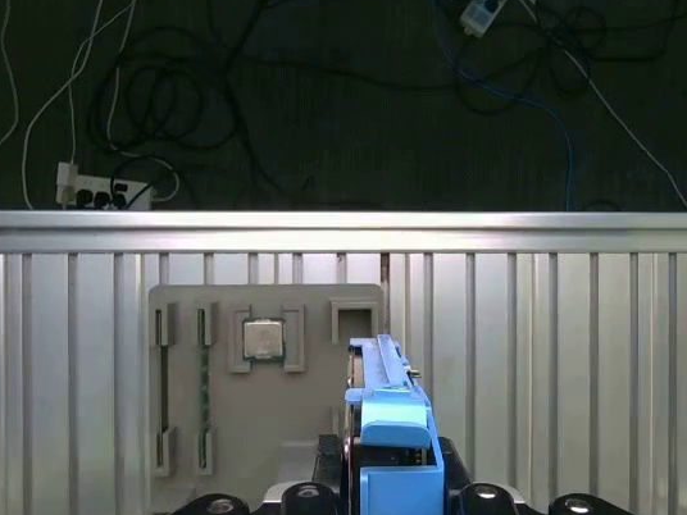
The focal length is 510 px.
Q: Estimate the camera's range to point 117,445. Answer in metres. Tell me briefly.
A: Along the camera's viewing axis, point 117,445 is 0.459 meters out.
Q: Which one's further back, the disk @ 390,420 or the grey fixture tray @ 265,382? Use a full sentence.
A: From the camera's viewpoint, the farther of the disk @ 390,420 and the grey fixture tray @ 265,382 is the grey fixture tray.
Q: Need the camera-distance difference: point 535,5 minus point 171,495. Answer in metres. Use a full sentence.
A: Along the optical axis, point 535,5 is offset behind point 171,495 by 0.868 meters.
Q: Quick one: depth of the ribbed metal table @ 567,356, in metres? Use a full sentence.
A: Measured from the camera, the ribbed metal table @ 567,356 is 0.471 meters away.
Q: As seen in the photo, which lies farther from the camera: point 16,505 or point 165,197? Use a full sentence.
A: Ranking point 16,505 and point 165,197 by depth, the farther comes out as point 165,197.
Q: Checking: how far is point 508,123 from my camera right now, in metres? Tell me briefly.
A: Point 508,123 lies at roughly 1.307 meters from the camera.
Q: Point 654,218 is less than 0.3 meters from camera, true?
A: No.
